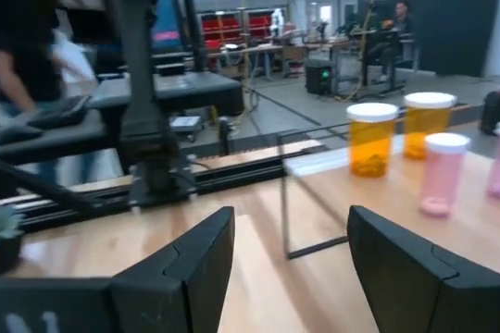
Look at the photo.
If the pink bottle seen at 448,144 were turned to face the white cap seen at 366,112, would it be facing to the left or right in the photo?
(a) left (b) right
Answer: (a) left
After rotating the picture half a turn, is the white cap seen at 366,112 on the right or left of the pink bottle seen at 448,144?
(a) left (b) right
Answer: (b) right
